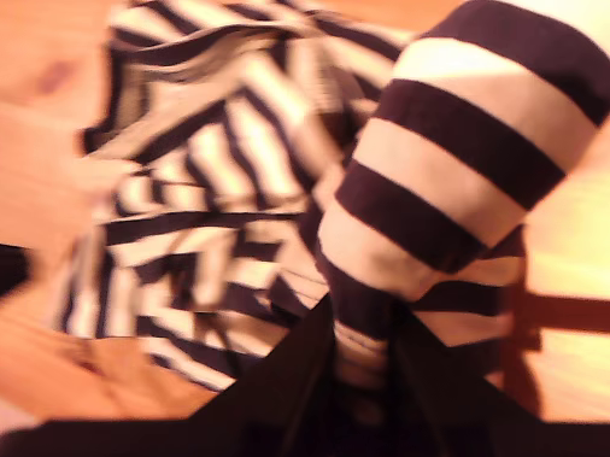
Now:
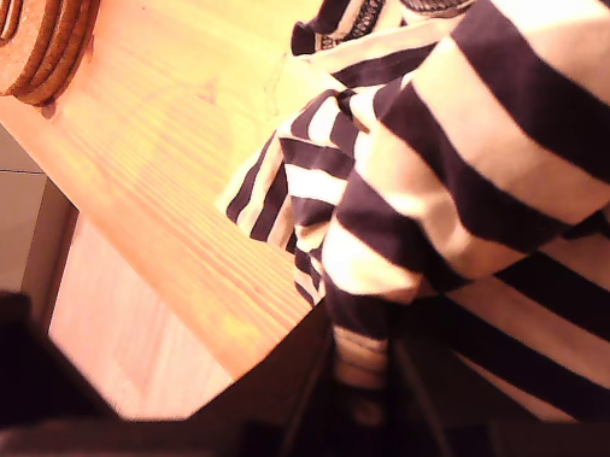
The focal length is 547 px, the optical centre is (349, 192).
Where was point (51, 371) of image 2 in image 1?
moved
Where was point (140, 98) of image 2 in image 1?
out of view
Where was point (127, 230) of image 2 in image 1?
out of view
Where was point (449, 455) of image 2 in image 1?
on the gripper
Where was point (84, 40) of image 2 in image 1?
out of view
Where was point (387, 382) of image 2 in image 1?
on the gripper
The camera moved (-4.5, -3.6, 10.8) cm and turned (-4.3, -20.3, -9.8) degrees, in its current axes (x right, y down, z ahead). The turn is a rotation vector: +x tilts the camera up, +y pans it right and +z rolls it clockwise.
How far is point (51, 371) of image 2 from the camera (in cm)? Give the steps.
In image 1: it moved, so can't triangulate
Depth by eye ≈ 13.1 cm
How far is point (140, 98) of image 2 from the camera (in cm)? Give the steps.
In image 1: out of view, so can't triangulate
Depth by eye ≈ 38.8 cm
